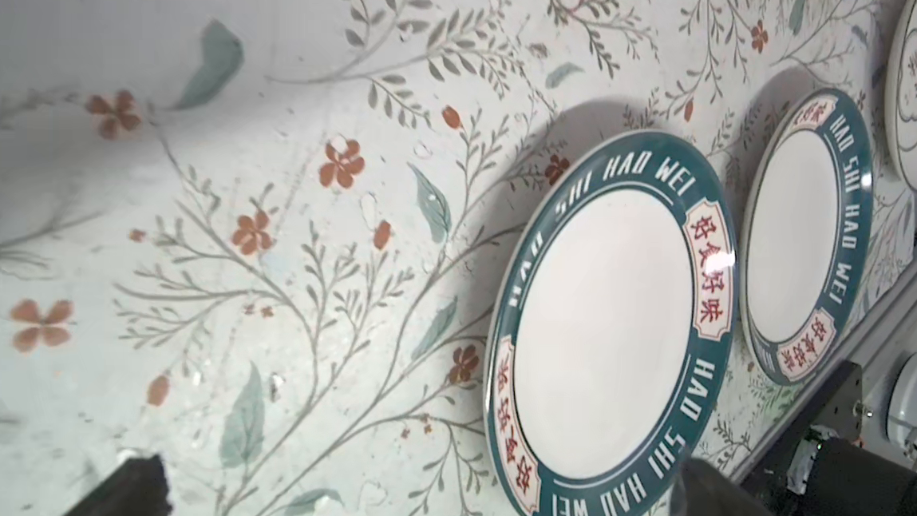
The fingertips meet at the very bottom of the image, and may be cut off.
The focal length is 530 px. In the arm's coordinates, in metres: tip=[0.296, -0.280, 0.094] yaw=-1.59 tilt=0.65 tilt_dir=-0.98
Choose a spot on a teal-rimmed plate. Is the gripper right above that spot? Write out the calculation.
Teal-rimmed plate: pixel (613, 311)
Where the gripper would land: (258, 323)
Gap right in the image: about 0.175 m
Gap up in the image: about -0.029 m (measured parallel to the ground, though from here the point appears above the landing spot)
Image right, in the arm's axes = (cos(yaw), sin(yaw)) = (cos(-1.59), sin(-1.59)) = (-0.019, -1.000)
Image up, in the arm's axes = (-sin(yaw), cos(yaw)) = (1.000, -0.019)
Move = gap right * image right + gap up * image up = 0.175 * (-0.019, -1.000) + (-0.029) * (1.000, -0.019) = (-0.032, -0.174) m
Goal = tip + move = (0.296, -0.280) + (-0.032, -0.174) = (0.264, -0.454) m
Length of the move = sqrt((-0.032)^2 + (-0.174)^2) = 0.177 m
Lined up (within 0.02 m)? 0.177 >= 0.02, so no
